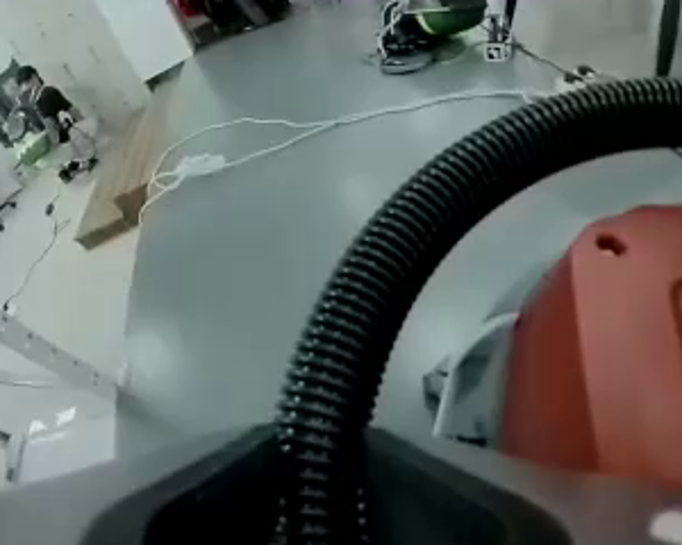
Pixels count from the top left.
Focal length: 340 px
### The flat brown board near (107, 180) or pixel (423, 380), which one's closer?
Pixel (423, 380) is in front.

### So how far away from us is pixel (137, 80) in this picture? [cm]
That's 239.4 cm.

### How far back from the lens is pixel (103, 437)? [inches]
About 28.0 in.

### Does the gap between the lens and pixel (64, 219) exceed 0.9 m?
Yep

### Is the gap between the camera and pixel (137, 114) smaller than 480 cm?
Yep

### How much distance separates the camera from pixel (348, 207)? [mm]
Depth: 797 mm.

